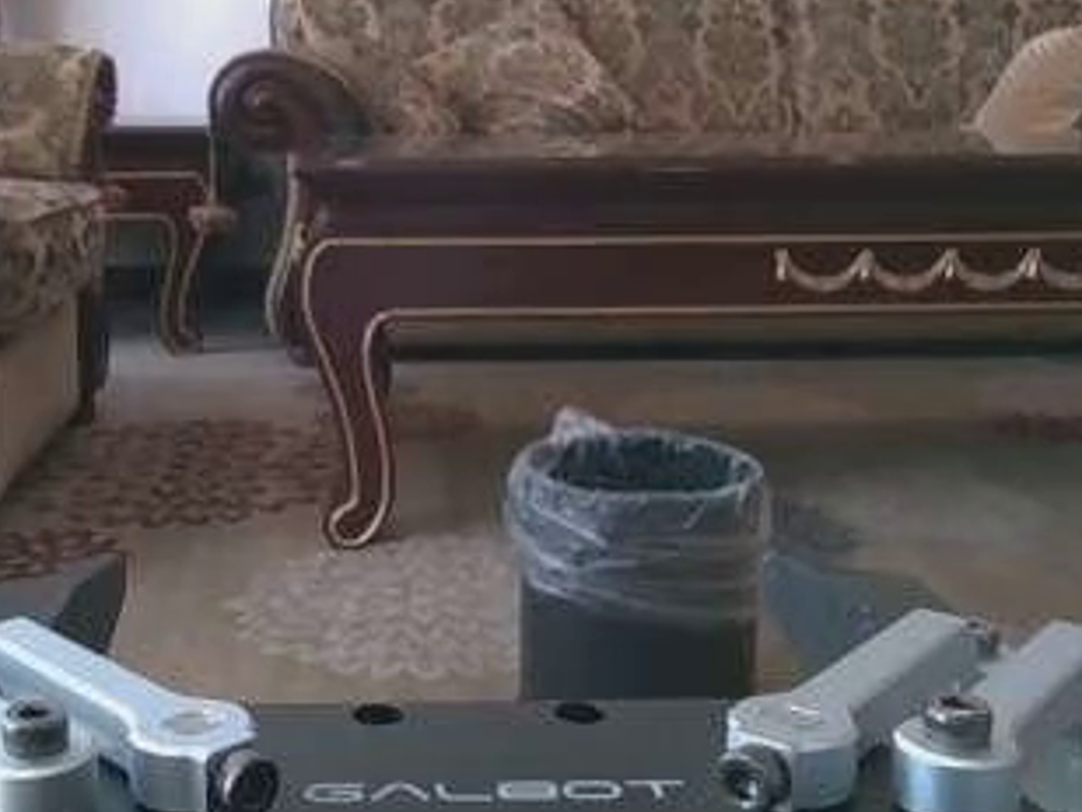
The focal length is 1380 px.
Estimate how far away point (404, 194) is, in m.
1.74
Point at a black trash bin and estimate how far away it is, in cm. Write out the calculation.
Position in the image: (639, 526)
Edges: (519, 556), (758, 556)
Span in the image = 758 - 519 = 239 px
True span ≈ 20.3 cm
Distance = focal length × true span / span in the image = 1380 × 20.3 / 239 = 117.2 cm
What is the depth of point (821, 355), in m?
3.00
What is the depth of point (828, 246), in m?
1.76
